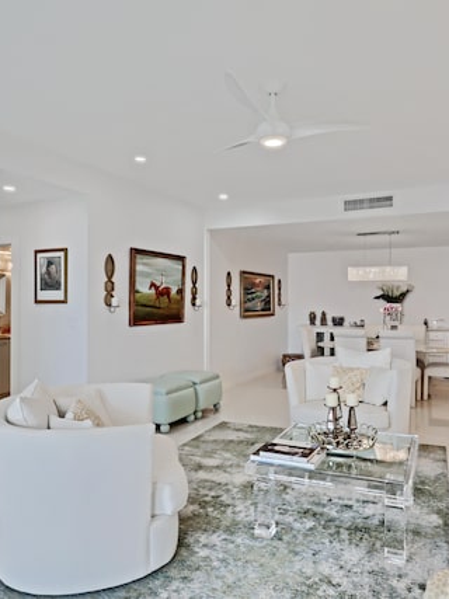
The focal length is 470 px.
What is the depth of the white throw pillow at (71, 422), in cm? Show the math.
Opposite edges: (48, 423), (92, 423)
Physical size ≈ 21.6 cm
Size in pixels = 92 - 48 = 44 px
Distance from the camera = focal length × physical size / size in pixels = 470 × 21.6 / 44 = 230.7 cm
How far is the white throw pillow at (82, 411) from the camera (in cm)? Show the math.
Opposite edges: (65, 413), (106, 424)
Physical size ≈ 23.8 cm
Size in pixels = √((106 - 65)² + (424 - 413)²) = 42 px
Distance from the camera = focal length × physical size / size in pixels = 470 × 23.8 / 42 = 266.3 cm
